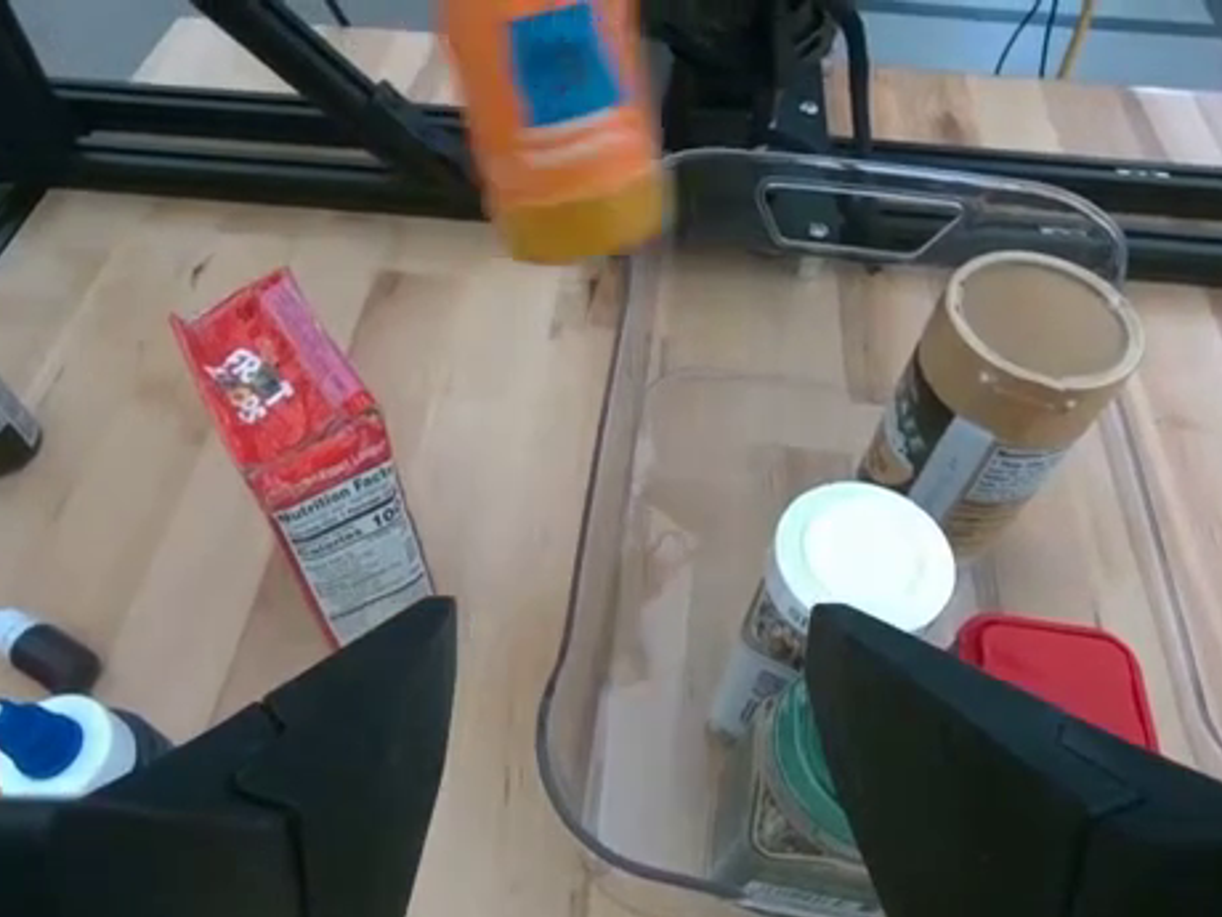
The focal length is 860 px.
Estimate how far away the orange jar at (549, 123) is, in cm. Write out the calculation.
Real size ≈ 4.4 cm
Edge pixels: (470, 138), (650, 106)
Size in the image = sqrt((650 - 470)^2 + (138 - 106)^2) = 183 px
Distance from the camera = focal length * real size / size in the image = 860 * 4.4 / 183 = 20.7 cm
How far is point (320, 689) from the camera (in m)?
0.077
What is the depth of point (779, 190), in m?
0.414
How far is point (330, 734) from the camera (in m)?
0.068
